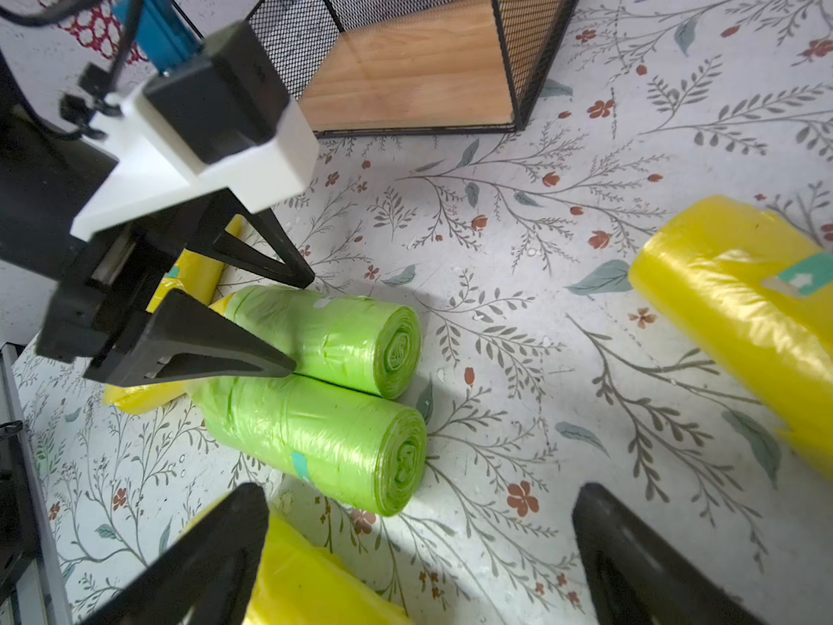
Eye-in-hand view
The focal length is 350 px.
1. Suppose the robot picks up the yellow trash-bag roll at x=803, y=326, then the green roll at x=352, y=341. Which way does its hand move between the picks, right or left?
left
2. After a 90-degree clockwise rotation of the image, is the green roll at x=352, y=341 positioned above or below the yellow trash-bag roll at x=803, y=326?
above
3. Towing the green roll at x=352, y=341 and the yellow trash-bag roll at x=803, y=326 away from the lens together, is the yellow trash-bag roll at x=803, y=326 the trailing one?
yes
